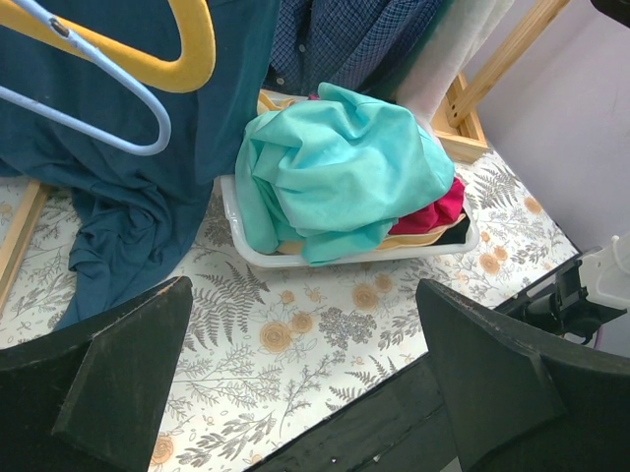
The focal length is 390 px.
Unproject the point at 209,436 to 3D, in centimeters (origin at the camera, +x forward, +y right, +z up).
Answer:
(41.5, -10.6, -21.3)

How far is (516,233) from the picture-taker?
2.387ft

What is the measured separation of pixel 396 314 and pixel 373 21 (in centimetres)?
40.0

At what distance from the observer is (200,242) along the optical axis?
1.705ft

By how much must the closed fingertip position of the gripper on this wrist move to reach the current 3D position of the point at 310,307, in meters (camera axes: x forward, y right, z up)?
(0.375, 0.006, -0.074)

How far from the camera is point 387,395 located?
1.635 feet

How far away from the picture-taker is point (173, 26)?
32.8 cm

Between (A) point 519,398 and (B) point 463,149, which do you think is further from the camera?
(B) point 463,149

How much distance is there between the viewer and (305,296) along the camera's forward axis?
53.0 centimetres

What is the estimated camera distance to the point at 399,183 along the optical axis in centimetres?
38.9

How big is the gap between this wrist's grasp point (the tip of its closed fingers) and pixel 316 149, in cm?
26.1

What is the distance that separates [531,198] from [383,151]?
0.533m

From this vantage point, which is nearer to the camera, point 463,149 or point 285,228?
point 285,228

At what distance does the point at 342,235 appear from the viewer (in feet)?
1.364

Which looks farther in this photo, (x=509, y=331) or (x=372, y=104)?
(x=372, y=104)

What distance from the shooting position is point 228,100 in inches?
14.81

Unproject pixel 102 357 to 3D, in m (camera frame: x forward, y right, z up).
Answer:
(0.087, -0.046, -0.027)

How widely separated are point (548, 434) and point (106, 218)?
48.3 centimetres

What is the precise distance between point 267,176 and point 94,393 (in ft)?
1.110

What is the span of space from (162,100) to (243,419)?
14.10 inches

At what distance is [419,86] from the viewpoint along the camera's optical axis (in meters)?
0.601

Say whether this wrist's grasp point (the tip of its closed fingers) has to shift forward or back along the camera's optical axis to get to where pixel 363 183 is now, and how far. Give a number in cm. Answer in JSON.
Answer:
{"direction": "forward", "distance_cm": 22.6}

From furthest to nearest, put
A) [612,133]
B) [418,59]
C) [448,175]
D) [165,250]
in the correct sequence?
1. [612,133]
2. [418,59]
3. [165,250]
4. [448,175]

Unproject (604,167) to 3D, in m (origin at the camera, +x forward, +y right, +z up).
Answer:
(0.718, 0.561, 0.136)

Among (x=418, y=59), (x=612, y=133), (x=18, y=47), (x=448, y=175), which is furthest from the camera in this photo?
(x=612, y=133)

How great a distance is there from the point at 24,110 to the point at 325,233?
1.108 ft

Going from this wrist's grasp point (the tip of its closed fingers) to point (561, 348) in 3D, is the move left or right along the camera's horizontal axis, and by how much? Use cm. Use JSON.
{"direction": "right", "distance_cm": 5.4}
